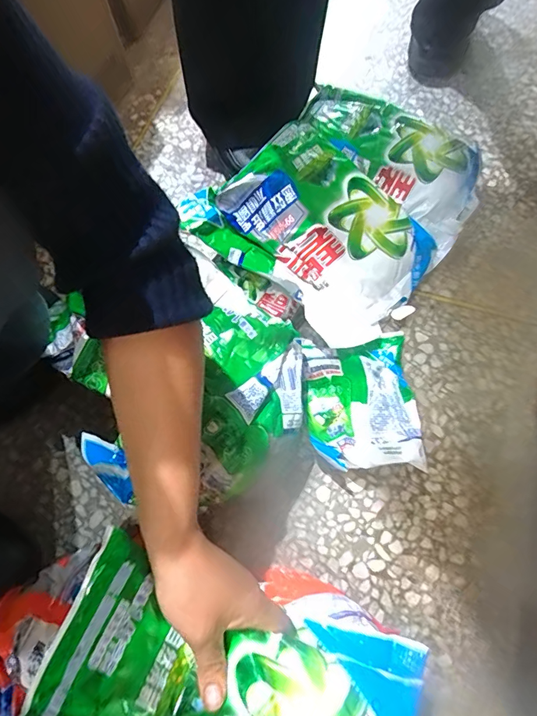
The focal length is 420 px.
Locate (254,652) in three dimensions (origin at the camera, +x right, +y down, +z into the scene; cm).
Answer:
(-1.0, 20.9, 29.6)

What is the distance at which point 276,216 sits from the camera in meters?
0.509

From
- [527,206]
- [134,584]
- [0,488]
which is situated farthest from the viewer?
[527,206]

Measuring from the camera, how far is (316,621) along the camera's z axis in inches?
13.13

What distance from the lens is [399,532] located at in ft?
1.468

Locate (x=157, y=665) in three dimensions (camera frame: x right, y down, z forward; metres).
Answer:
(-0.076, 0.210, 0.286)

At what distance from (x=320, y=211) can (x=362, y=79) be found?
369mm

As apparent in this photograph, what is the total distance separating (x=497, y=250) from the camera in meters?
0.568

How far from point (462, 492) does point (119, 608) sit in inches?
14.13

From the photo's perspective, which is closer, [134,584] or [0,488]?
[134,584]

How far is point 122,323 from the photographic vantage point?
0.964ft

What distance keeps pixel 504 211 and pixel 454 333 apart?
21.1 cm

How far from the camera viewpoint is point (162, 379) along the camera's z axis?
276 millimetres

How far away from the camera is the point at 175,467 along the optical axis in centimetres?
28.2

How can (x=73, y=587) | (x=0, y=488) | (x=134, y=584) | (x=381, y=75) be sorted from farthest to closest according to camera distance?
(x=381, y=75) → (x=0, y=488) → (x=73, y=587) → (x=134, y=584)

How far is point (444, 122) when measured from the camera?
66.1 cm

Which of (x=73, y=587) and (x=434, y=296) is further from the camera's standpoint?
(x=434, y=296)

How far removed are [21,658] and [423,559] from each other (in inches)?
15.07

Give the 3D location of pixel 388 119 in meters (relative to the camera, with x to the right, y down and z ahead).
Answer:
(0.163, -0.323, 0.565)

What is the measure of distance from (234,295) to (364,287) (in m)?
0.160

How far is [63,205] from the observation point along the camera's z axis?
305 mm

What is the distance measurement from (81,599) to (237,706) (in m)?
0.139

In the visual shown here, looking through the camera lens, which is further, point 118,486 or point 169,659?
point 118,486
